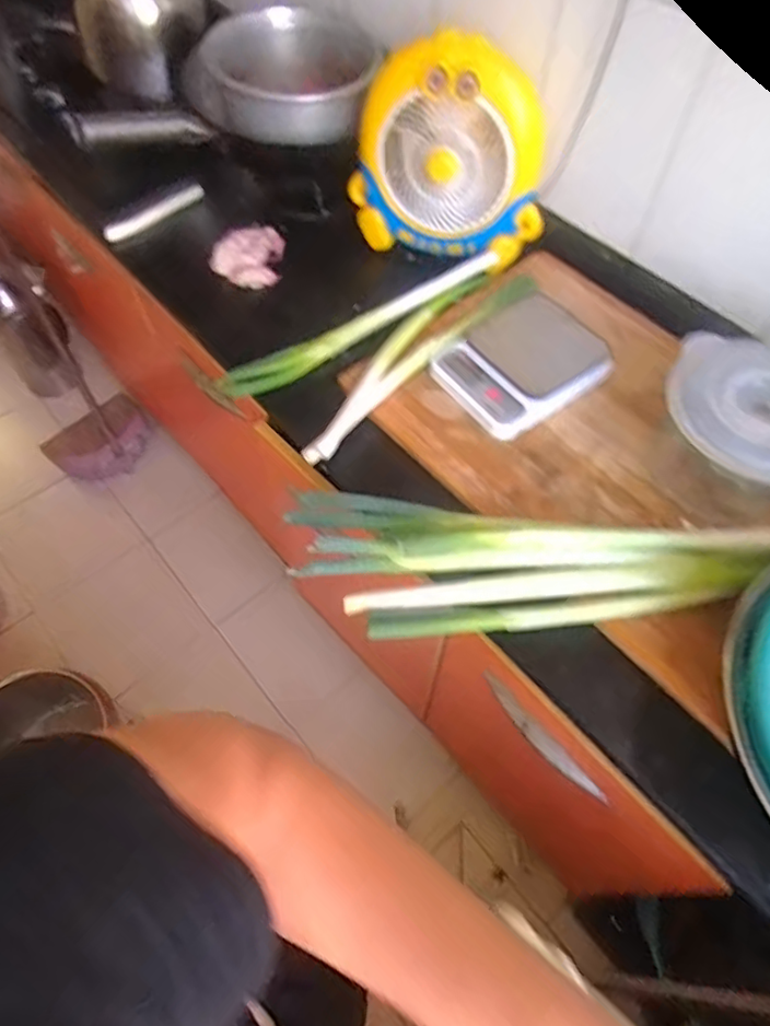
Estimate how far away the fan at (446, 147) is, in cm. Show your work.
Endpoints: (450, 28), (450, 258)
Actual span ≈ 30.3 cm
Apparent span = 258 - 28 = 230 px
Focal length ≈ 640 px
Depth = focal length · actual span / apparent span = 640 · 30.3 / 230 = 84.3 cm
